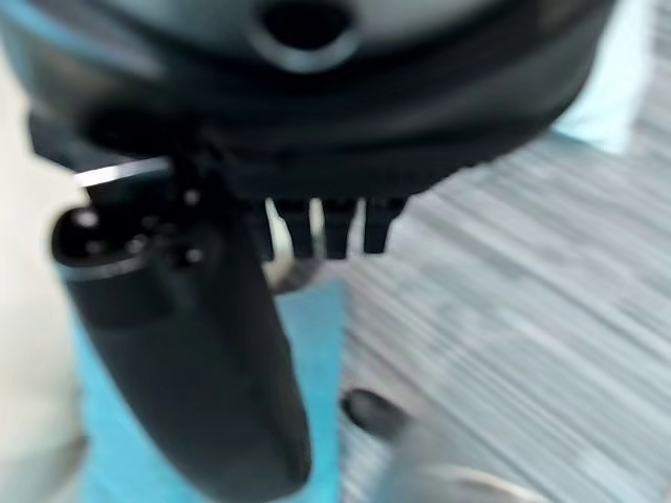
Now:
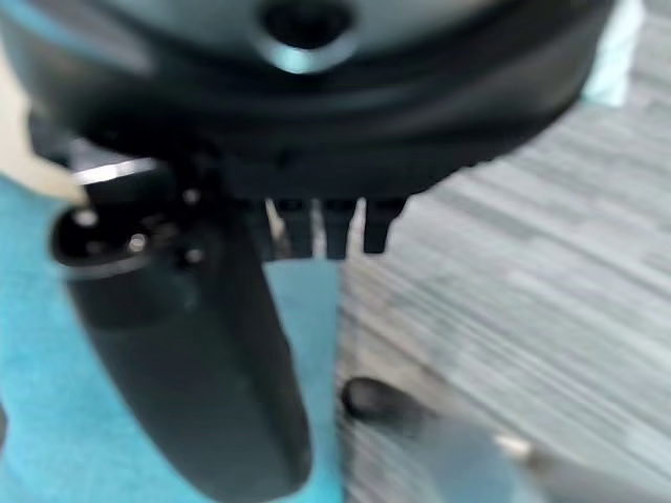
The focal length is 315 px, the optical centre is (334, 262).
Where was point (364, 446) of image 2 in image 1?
[361, 452]
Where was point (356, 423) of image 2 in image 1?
[355, 430]
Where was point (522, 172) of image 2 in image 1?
[520, 213]
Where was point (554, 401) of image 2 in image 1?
[523, 425]
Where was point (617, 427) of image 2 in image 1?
[575, 451]
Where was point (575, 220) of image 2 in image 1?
[562, 263]
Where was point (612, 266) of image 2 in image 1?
[590, 309]
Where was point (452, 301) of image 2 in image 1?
[444, 329]
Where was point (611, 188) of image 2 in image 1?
[600, 235]
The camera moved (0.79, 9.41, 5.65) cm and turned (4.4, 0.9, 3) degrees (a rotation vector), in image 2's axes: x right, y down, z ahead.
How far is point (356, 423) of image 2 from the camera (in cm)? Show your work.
In image 1: (355, 430)
Lens distortion: small
Without the rotation = (355, 430) rotated by (-4.4, -0.9, -3) degrees = (361, 461)
Disparity in y = 461 - 423 = 38 px
Pixels from centre = 461 - 262 = 199 px
Depth = (focal length * move down - pixels from centre * move ahead) / disparity = (315 * 9.41 - 199 * 5.65) / 38 = (2964.15 - 1124.35) / 38 = 1839.8 / 38 = 48.4 cm
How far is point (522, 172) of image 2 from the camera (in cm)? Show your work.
In image 1: (520, 213)
Lens distortion: small
Without the rotation = (520, 213) rotated by (-4.4, -0.9, -3) degrees = (509, 229)
Disparity in y = 229 - 172 = 57 px
Pixels from centre = 229 - 262 = -33 px
Depth = (focal length * move down - pixels from centre * move ahead) / disparity = (315 * 9.41 - (-33) * 5.65) / 57 = (2964.15 - (-186.45)) / 57 = 3150.6 / 57 = 55.3 cm
